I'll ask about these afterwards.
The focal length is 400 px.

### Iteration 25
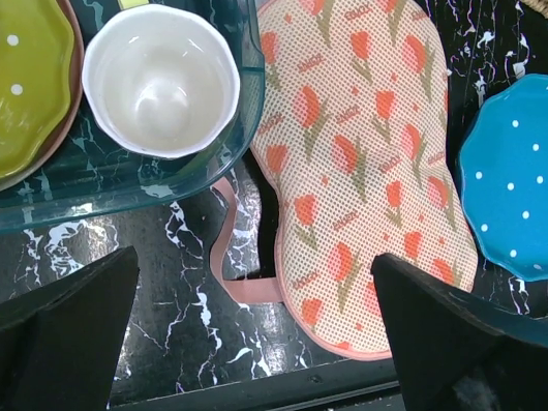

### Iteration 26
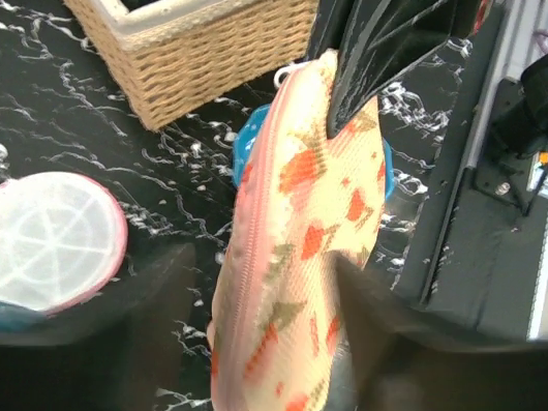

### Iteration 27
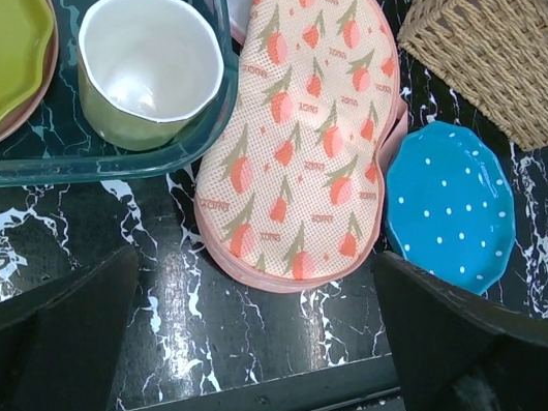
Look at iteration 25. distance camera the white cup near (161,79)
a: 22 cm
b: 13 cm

a

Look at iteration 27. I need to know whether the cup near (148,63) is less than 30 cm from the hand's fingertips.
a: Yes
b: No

a

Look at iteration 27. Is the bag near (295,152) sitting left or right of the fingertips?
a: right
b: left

a

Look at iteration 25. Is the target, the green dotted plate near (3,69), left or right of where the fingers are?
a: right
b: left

b

